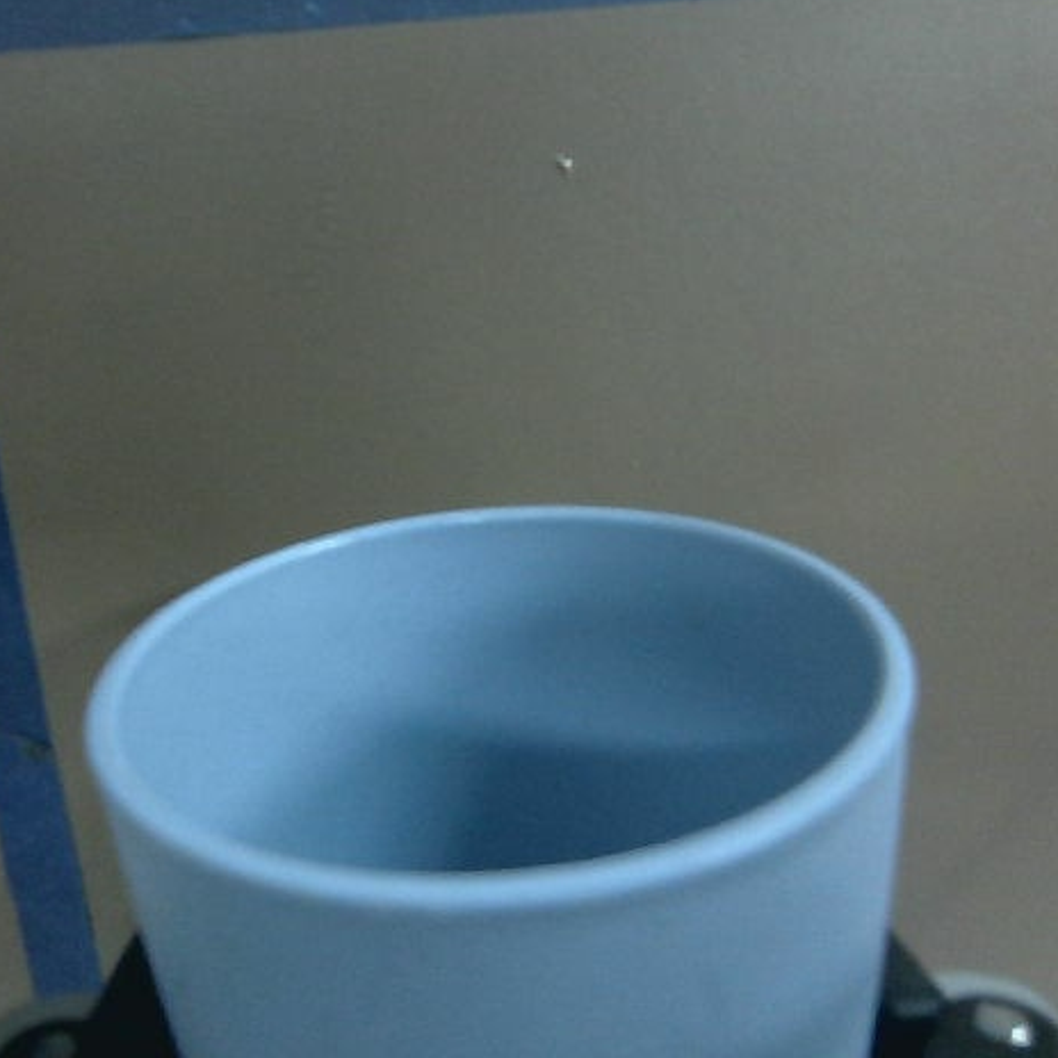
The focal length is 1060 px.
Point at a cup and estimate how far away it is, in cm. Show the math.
Location: (505, 783)
Endpoints: (99, 782), (901, 782)
Apparent span = 901 - 99 = 802 px
Physical span ≈ 12.2 cm
Depth = focal length × physical span / apparent span = 1060 × 12.2 / 802 = 16.1 cm
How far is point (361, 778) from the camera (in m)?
0.16
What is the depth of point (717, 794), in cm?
15.6
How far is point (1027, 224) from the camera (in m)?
0.18
